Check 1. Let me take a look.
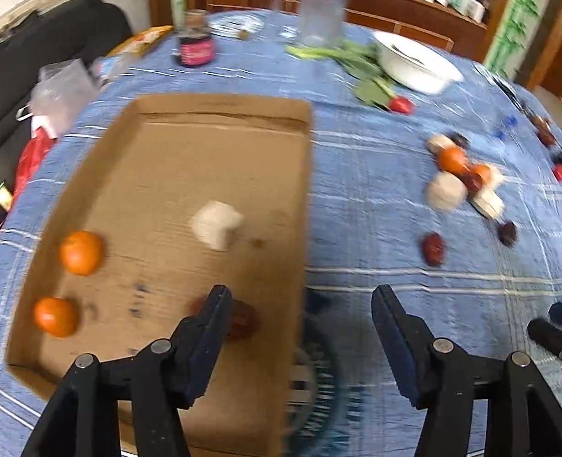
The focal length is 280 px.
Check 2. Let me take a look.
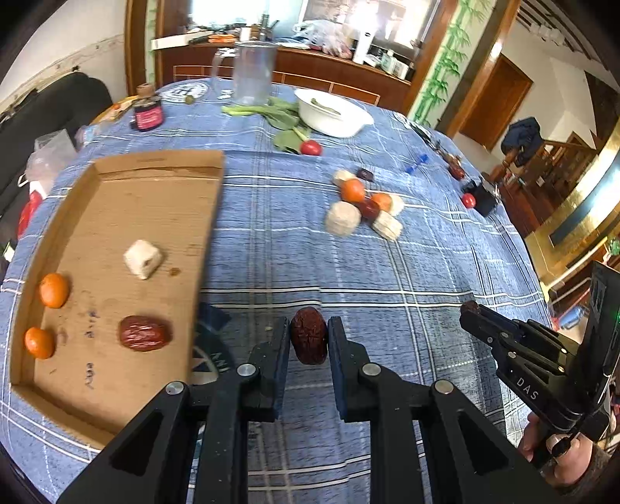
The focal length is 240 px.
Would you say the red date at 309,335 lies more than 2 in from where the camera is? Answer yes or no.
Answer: Yes.
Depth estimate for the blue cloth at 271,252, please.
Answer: 9.0 in.
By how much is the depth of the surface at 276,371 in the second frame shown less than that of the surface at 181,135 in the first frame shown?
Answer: 7.9 in.
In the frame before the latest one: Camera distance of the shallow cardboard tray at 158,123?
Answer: 11.4 in.
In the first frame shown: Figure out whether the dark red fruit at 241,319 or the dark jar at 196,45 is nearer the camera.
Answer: The dark red fruit.
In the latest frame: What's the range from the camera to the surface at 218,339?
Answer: 6.9 in.
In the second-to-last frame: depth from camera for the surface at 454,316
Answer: 7.3 in.
